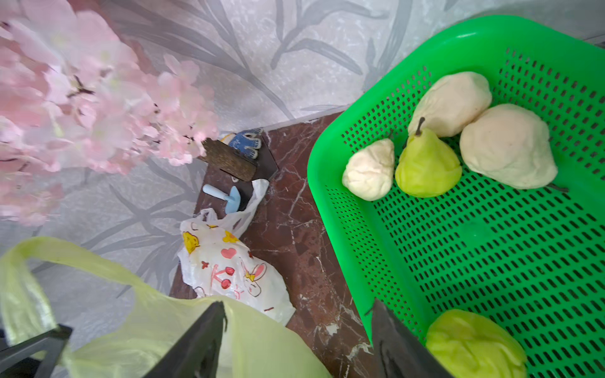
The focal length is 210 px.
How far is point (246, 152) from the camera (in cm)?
58.0
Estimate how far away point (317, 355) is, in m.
0.33
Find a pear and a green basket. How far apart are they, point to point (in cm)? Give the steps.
Pear: at (429, 169), depth ≈ 24.7 cm
Green basket: at (492, 249), depth ≈ 23.6 cm
Offset across the image ≈ 10.5 cm
Depth offset = 24.7 - 23.6 = 1.1 cm
Distance = sqrt(offset across the image^2 + depth offset^2) = sqrt(10.5^2 + 1.1^2) = 10.6 cm
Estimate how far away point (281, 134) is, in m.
0.54
